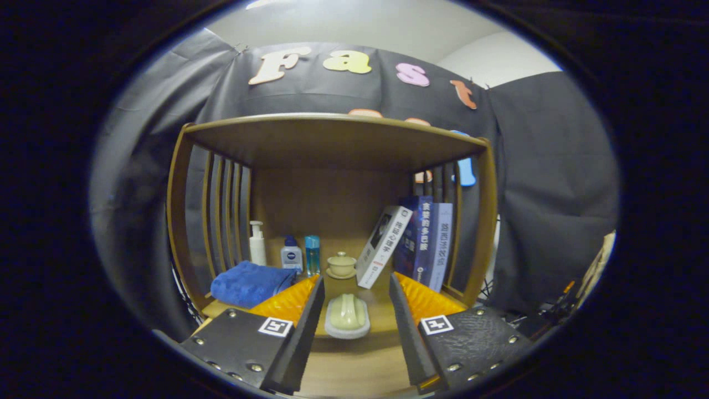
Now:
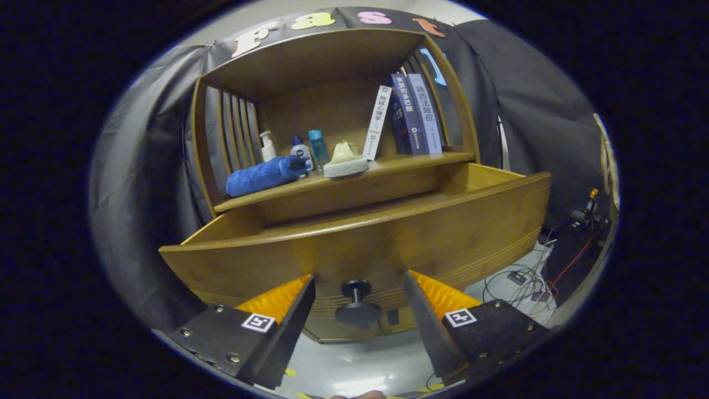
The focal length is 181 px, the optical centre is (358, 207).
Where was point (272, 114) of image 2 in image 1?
[269, 190]
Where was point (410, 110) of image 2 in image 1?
[424, 248]
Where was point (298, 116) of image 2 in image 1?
[297, 203]
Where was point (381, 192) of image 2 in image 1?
hidden
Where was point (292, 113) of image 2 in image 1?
[291, 197]
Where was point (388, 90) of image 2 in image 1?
[407, 214]
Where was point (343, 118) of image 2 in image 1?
[345, 221]
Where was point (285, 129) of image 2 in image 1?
[279, 213]
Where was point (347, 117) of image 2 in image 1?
[350, 219]
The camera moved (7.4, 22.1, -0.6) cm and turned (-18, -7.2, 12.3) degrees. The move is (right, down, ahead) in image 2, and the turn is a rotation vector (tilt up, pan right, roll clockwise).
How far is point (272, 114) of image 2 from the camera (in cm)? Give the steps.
Same point in image 1: (269, 190)
Lens distortion: too large to triangulate
Estimated depth ≈ 52.7 cm
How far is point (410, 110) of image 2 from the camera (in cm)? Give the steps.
Same point in image 1: (424, 248)
Lens distortion: too large to triangulate
Estimated depth ≈ 37.5 cm
